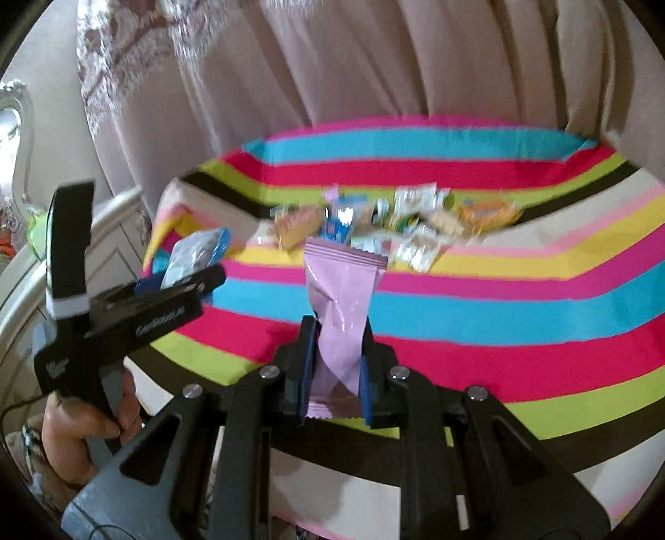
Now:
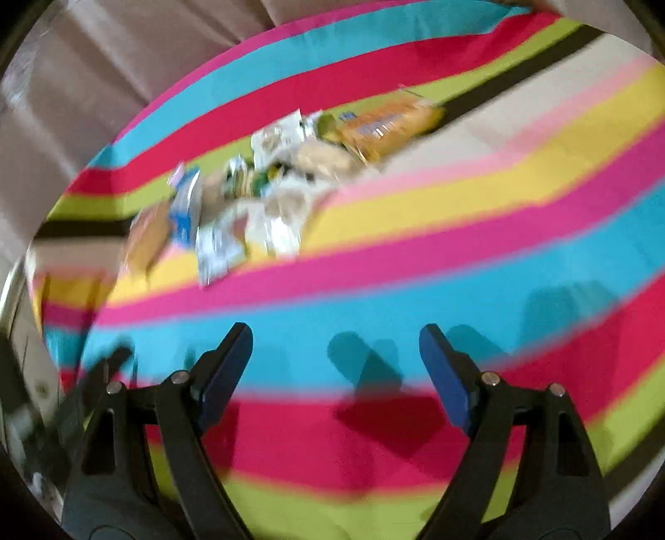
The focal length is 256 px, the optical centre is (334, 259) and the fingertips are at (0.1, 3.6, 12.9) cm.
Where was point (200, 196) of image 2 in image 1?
[359, 217]
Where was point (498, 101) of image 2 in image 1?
[556, 215]
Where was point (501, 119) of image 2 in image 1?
[554, 226]
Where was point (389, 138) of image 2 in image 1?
[489, 222]
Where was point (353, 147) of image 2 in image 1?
[467, 222]
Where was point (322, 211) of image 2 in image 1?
[443, 254]
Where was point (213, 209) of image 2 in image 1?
[362, 229]
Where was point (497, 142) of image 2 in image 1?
[549, 240]
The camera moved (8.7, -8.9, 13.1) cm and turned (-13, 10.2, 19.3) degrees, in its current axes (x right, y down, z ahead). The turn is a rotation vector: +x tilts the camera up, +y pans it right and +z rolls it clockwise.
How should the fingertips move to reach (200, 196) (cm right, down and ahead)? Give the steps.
In image 1: (359, 217)
Lens distortion: too large to triangulate
Depth ~ 27.7 cm
Right of the camera ~ -16.5 cm
Down from the camera ~ -7.8 cm
Offset = (right, down, depth) - fingertips = (-16.5, -7.8, 27.7) - (0.1, 3.6, 12.9) = (-16.6, -11.4, 14.8) cm
If I closed now, would that point be between the fingertips? no
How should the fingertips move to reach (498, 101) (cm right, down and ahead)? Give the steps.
In image 1: (556, 215)
Lens distortion: too large to triangulate
Depth ~ 18.4 cm
Right of the camera ~ 16.7 cm
Down from the camera ~ -16.1 cm
Offset = (right, down, depth) - fingertips = (16.7, -16.1, 18.4) - (0.1, 3.6, 12.9) = (16.6, -19.7, 5.5) cm
If I closed now, would that point be between the fingertips? no
